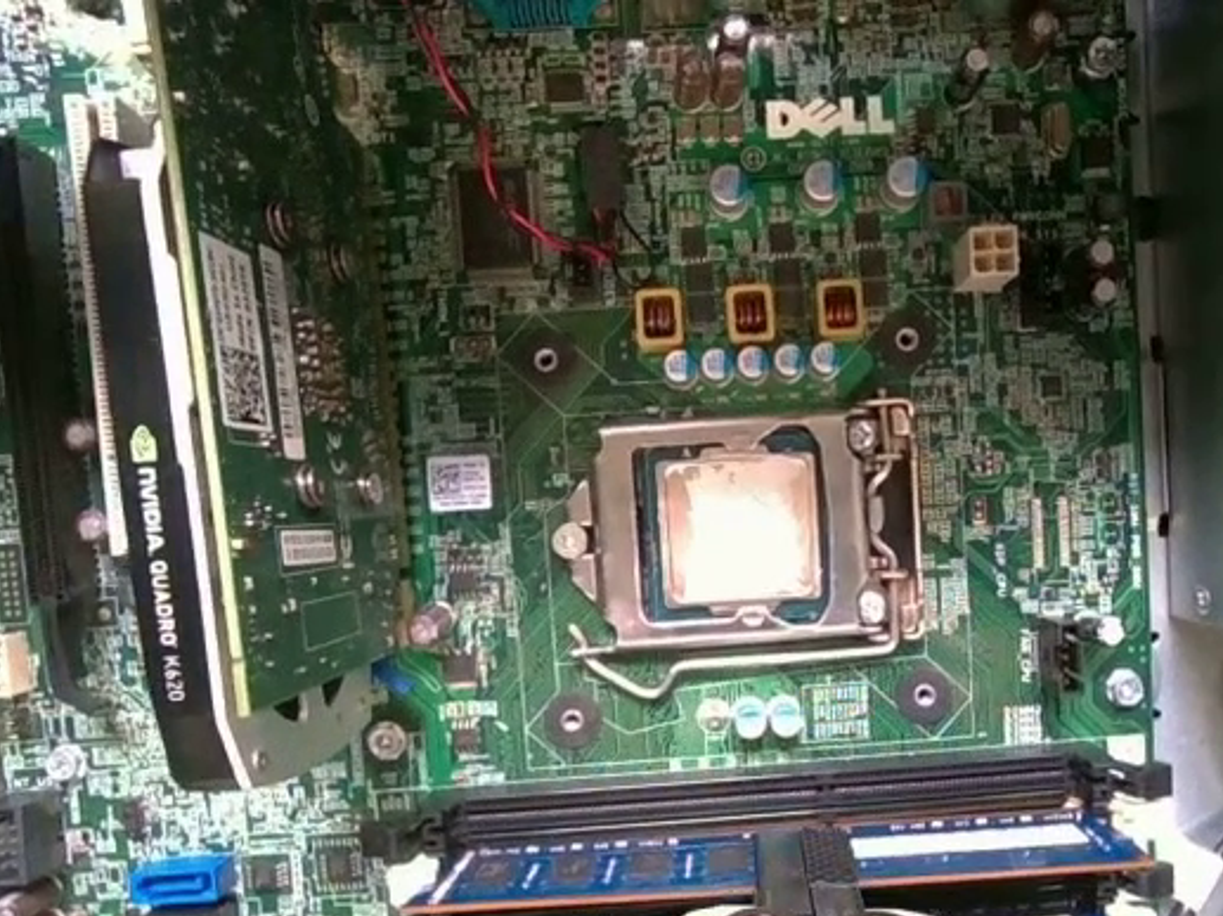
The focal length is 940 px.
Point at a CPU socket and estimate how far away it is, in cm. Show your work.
Location: (732, 543)
Edges: (570, 567), (916, 533)
Apparent size = sqrt((916 - 570)**2 + (567 - 533)**2) = 348 px
Real size ~ 7.2 cm
Distance = focal length * real size / apparent size = 940 * 7.2 / 348 = 19.4 cm
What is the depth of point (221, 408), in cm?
12.3
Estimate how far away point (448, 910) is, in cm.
16.9
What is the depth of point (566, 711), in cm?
19.7
